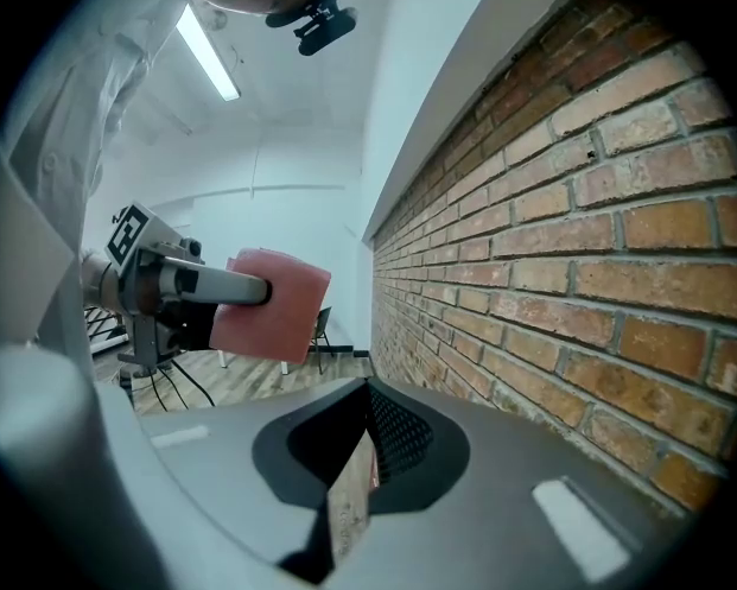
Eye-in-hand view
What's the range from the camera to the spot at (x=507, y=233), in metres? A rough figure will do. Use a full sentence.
The camera sees the spot at (x=507, y=233) at a depth of 0.3 m.
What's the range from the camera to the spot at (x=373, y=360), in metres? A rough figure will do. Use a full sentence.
The camera sees the spot at (x=373, y=360) at a depth of 1.9 m.
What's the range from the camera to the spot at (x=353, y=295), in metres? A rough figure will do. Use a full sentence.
The camera sees the spot at (x=353, y=295) at a depth of 2.2 m.
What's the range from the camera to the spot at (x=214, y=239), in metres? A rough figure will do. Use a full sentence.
The camera sees the spot at (x=214, y=239) at a depth of 2.0 m.
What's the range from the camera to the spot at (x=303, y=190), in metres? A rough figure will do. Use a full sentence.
The camera sees the spot at (x=303, y=190) at a depth of 2.1 m.
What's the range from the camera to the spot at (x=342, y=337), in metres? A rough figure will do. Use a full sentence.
The camera sees the spot at (x=342, y=337) at a depth of 2.3 m.
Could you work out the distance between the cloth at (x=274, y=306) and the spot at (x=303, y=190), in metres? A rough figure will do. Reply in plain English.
Straight-line distance, the cloth at (x=274, y=306) to the spot at (x=303, y=190): 2.5 m.
